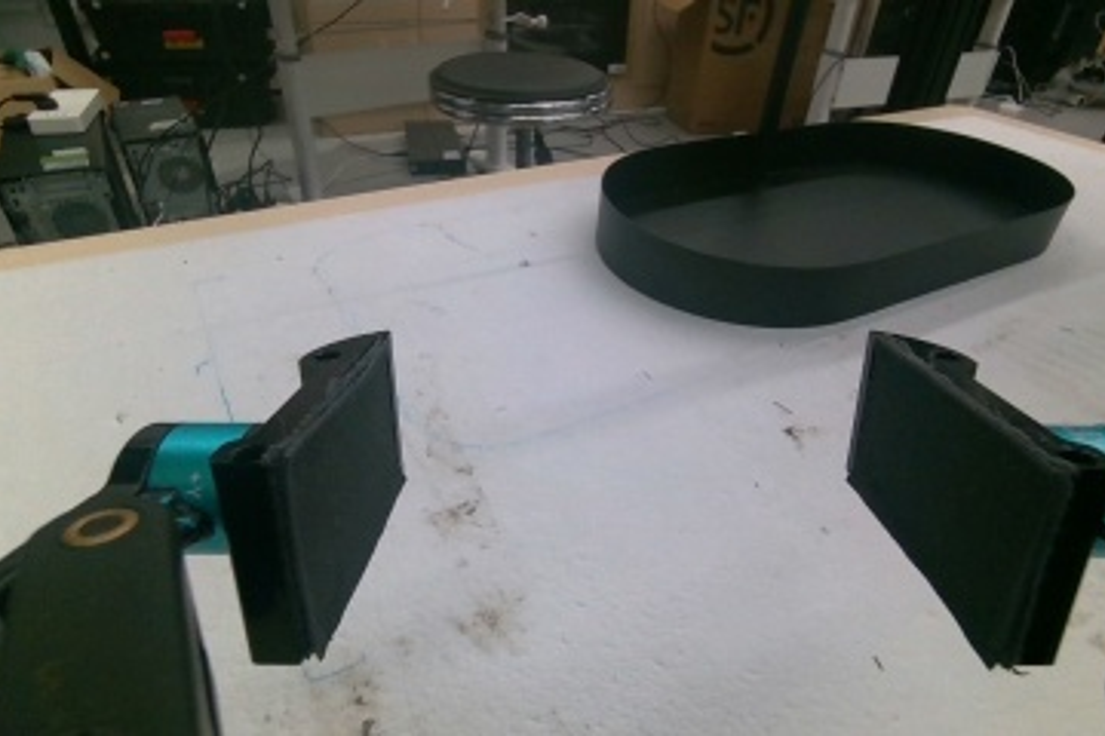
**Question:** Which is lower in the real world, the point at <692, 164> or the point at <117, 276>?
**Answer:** the point at <117, 276>

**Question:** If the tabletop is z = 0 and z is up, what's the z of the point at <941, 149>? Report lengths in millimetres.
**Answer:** 27 millimetres

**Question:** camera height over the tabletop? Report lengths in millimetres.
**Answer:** 157 millimetres

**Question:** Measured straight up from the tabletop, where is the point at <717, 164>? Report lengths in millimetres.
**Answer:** 20 millimetres

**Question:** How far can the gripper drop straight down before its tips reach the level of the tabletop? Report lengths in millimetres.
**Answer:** 85 millimetres

